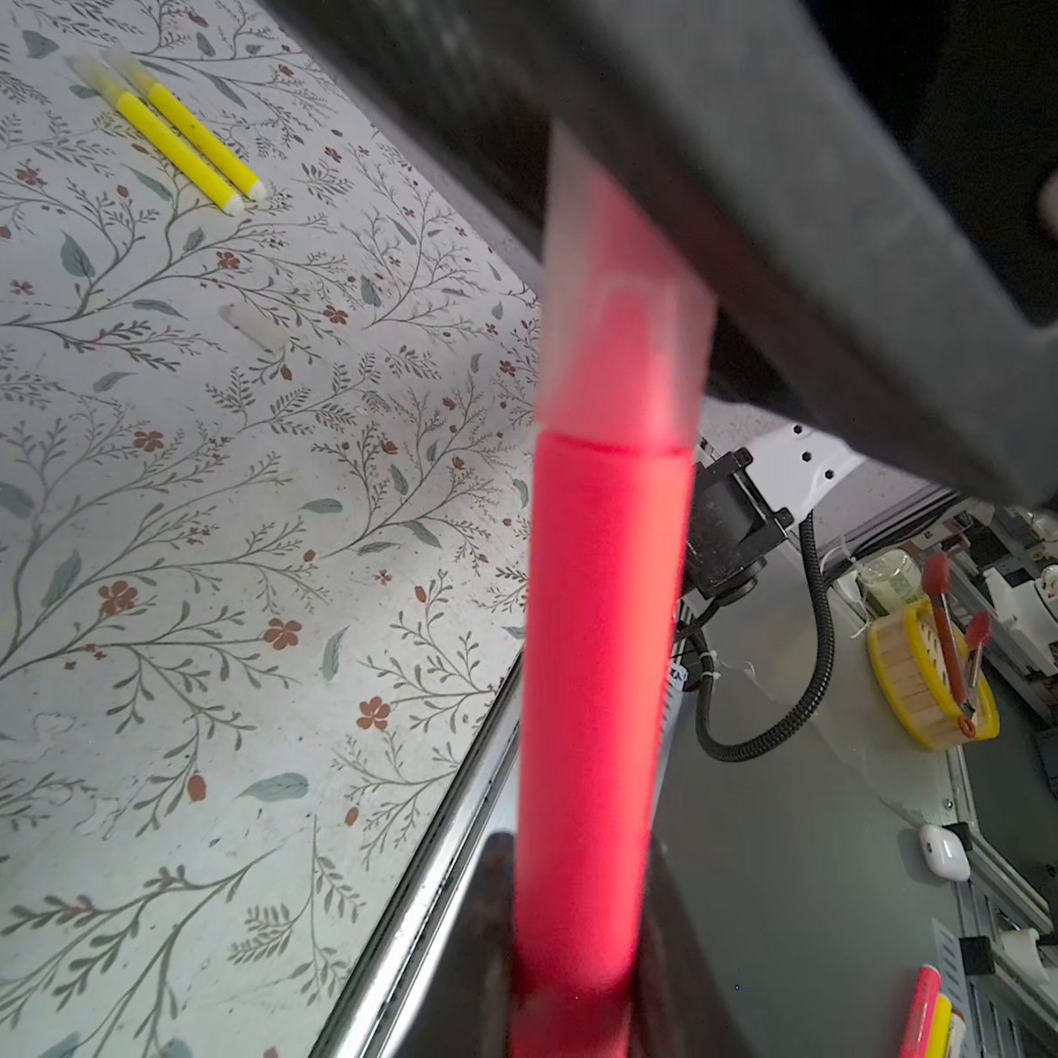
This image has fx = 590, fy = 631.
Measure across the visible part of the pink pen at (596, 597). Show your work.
Actual size ≈ 1.4 cm
Edges: (528, 593), (675, 602)
Apparent size = √((675 - 528)² + (602 - 593)²) = 147 px
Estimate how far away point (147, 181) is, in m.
0.411
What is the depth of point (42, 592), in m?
0.263
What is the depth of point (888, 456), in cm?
6.3
